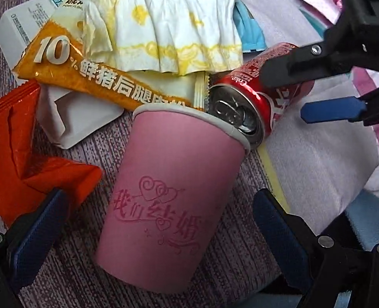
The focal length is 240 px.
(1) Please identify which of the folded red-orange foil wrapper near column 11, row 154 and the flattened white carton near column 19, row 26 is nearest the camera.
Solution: The folded red-orange foil wrapper.
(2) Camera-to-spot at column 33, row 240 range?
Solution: Approximately 0.072 meters.
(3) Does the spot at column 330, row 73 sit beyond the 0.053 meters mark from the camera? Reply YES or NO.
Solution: YES.
